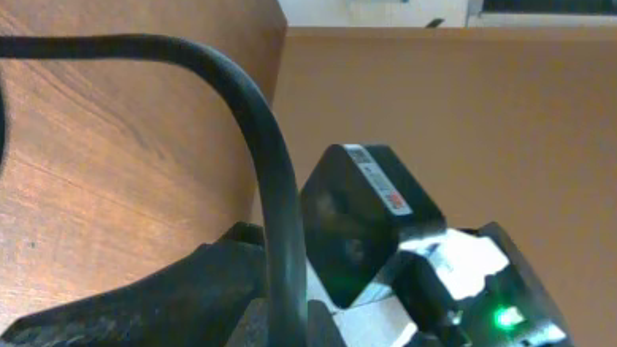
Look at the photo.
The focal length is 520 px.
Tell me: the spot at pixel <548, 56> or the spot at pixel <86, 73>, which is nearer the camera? the spot at pixel <86, 73>
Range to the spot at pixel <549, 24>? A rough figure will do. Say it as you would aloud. nine hundred eighty-three millimetres
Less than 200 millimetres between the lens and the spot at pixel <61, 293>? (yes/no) no
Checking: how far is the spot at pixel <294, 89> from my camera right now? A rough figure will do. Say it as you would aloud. one thousand sixty-three millimetres
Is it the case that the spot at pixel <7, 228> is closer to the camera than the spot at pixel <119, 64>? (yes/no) yes
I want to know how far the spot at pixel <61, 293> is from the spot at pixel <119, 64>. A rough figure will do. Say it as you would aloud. two hundred thirty-nine millimetres
